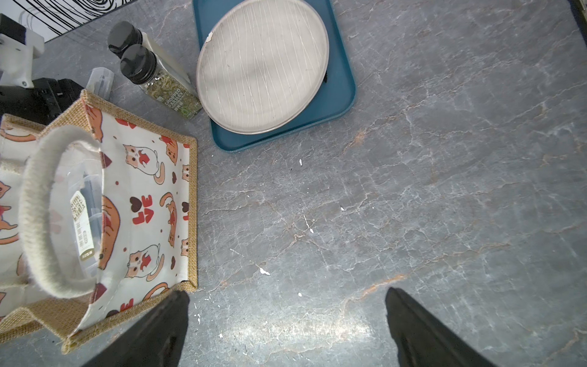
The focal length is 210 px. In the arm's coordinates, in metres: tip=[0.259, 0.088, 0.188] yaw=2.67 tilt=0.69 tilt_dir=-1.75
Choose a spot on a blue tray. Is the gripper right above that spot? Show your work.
Blue tray: pixel (331, 103)
Going straight down, the gripper lands at: (320, 251)
Offset right in the image ~ 0.020 m
Offset up in the image ~ 0.187 m
Image right, in the arm's axes = (cos(yaw), sin(yaw)) = (cos(2.67), sin(2.67)) = (-0.891, 0.454)
Image up, in the arm's axes = (-sin(yaw), cos(yaw)) = (-0.454, -0.891)
Move = offset right * image right + offset up * image up = 0.020 * (-0.891, 0.454) + 0.187 * (-0.454, -0.891) = (-0.103, -0.158) m
New position = tip + move = (0.259, 0.088) + (-0.103, -0.158) = (0.156, -0.070) m
Distance to move = sqrt((-0.103)**2 + (-0.158)**2) = 0.189 m
Lined up (within 0.02 m)? 0.189 >= 0.02, so no
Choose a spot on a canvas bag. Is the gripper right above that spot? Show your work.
Canvas bag: pixel (147, 263)
Going straight down, the gripper lands at: (320, 251)
Offset right in the image ~ -0.181 m
Offset up in the image ~ -0.007 m
Image right, in the arm's axes = (cos(yaw), sin(yaw)) = (cos(2.67), sin(2.67)) = (-0.891, 0.454)
Image up, in the arm's axes = (-sin(yaw), cos(yaw)) = (-0.454, -0.891)
Move = offset right * image right + offset up * image up = -0.181 * (-0.891, 0.454) + (-0.007) * (-0.454, -0.891) = (0.164, -0.076) m
New position = tip + move = (0.259, 0.088) + (0.164, -0.076) = (0.423, 0.012) m
Distance to move = sqrt(0.164**2 + (-0.076)**2) = 0.181 m
Lined up (within 0.02 m)? 0.181 >= 0.02, so no
